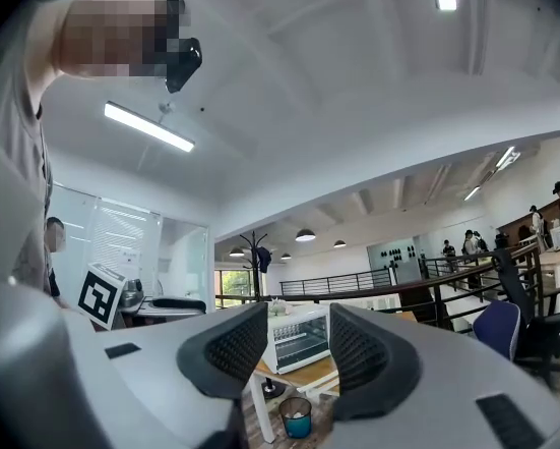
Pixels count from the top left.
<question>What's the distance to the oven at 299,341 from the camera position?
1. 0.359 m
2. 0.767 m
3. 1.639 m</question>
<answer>2</answer>
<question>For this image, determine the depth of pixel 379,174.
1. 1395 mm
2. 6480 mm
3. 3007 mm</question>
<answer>1</answer>
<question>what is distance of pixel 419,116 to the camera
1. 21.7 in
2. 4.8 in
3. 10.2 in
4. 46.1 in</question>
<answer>4</answer>
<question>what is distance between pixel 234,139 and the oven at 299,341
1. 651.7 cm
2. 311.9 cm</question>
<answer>2</answer>
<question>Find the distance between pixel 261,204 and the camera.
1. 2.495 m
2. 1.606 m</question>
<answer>1</answer>
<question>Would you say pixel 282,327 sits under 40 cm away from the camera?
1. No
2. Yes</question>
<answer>1</answer>
